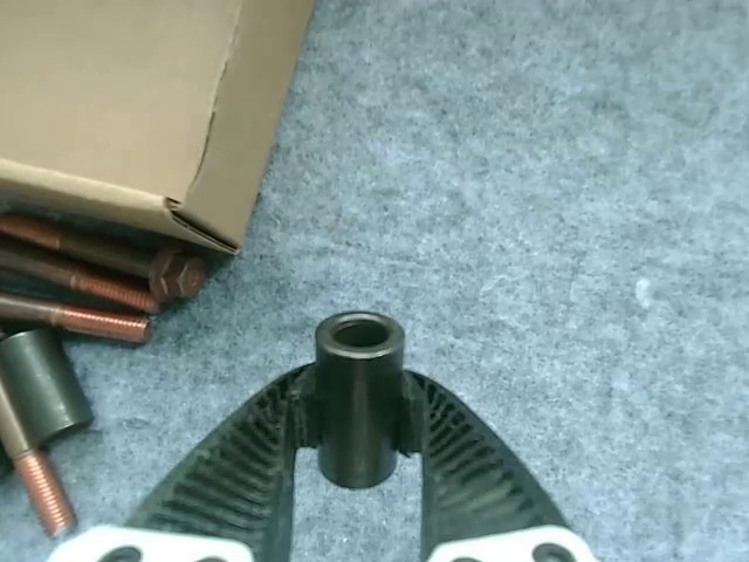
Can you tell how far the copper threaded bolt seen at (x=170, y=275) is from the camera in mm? About 164 millimeters
